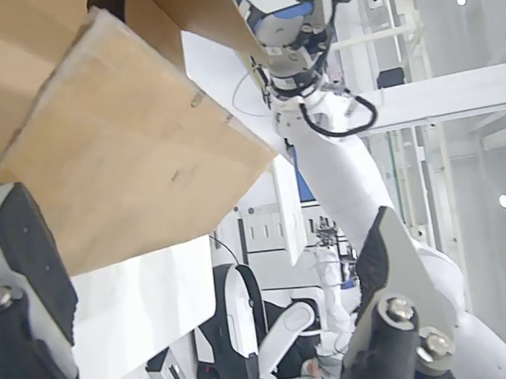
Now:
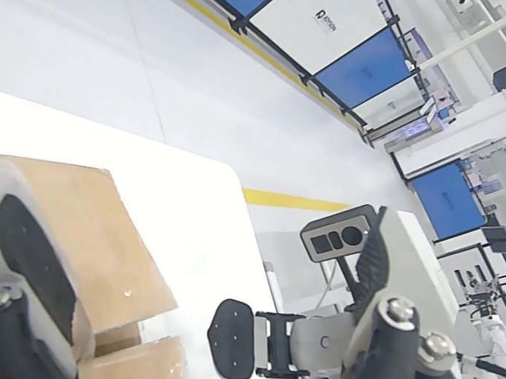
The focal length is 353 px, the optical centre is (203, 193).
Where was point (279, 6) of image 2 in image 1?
out of view
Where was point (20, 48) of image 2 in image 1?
out of view
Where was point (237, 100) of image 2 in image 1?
hidden
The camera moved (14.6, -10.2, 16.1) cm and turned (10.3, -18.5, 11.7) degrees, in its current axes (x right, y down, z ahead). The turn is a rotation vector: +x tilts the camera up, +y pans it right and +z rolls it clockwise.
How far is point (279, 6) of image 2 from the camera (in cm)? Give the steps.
Same point in image 1: out of view, so can't triangulate
Estimated depth ~ 283.0 cm
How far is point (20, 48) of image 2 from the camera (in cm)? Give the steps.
Same point in image 1: out of view, so can't triangulate
Estimated depth ~ 121.9 cm
